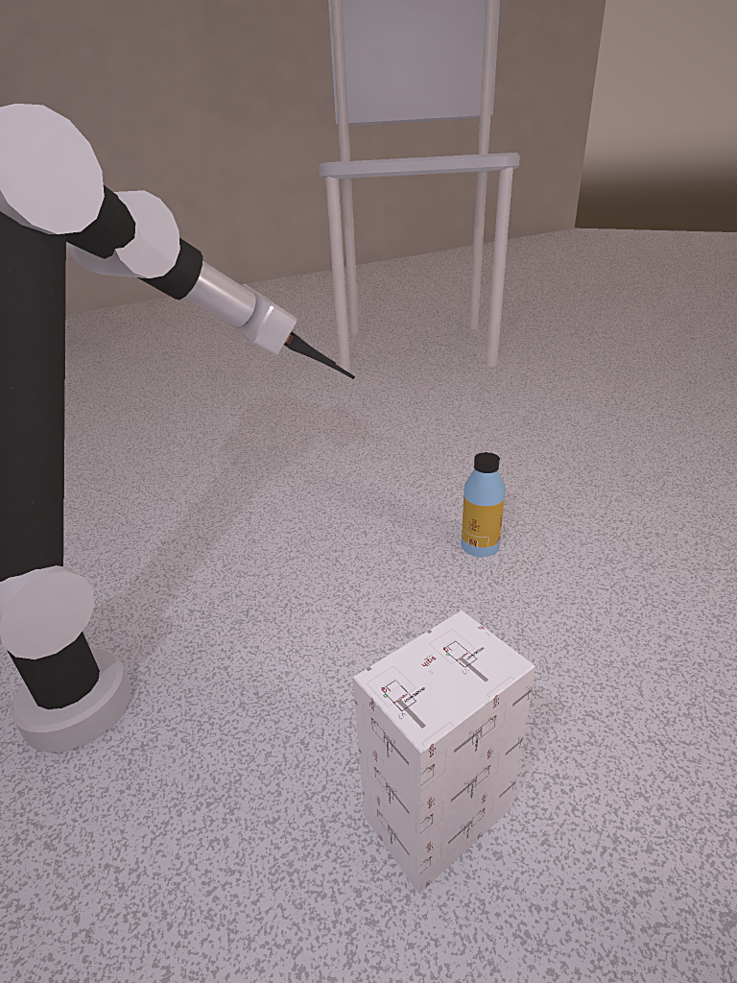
**Question:** What's the additional depth of point (487,521) compared with point (176,899)? Roughly is fine. Reply in plain English.
**Answer:** Approximately 0.28 m.

**Question:** At what distance from the camera does the bottle at (483,507) appear? Roughly is fine. Reply in plain English.
**Answer:** Its depth is about 0.64 m.

**Question:** Please tell me the depth of the box at (440,742) as seen from the camera. Roughly is fine. Reply in plain English.
**Answer:** Approximately 0.29 m.

**Question:** Out of point (569,979) and point (471,316), which one is the farther away? Reply in plain English.
**Answer:** It would be point (471,316).

**Question:** Say the depth of point (146,675). Roughly is fine. Reply in plain English.
**Answer:** 0.54 m from the camera.

**Question:** Give the depth of point (176,394) relative to the camera. Roughly is fine. Reply in plain English.
**Answer:** Approximately 1.27 m.

**Question:** distance camera point (26,496)
Roughly is fine. Reply in plain English.
**Answer:** That's 0.39 m.

